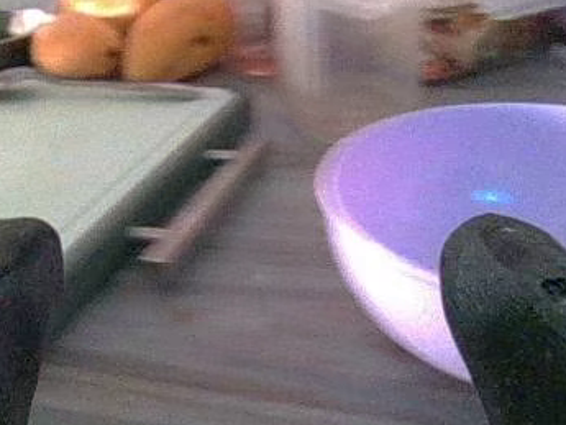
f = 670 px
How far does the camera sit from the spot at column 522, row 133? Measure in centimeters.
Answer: 27.0
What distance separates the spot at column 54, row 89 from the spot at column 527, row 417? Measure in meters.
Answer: 0.442
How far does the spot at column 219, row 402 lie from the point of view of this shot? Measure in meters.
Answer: 0.220
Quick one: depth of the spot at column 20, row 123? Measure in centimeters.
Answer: 40.8
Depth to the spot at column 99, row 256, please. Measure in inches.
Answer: 10.9
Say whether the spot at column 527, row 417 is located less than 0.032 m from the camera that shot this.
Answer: no
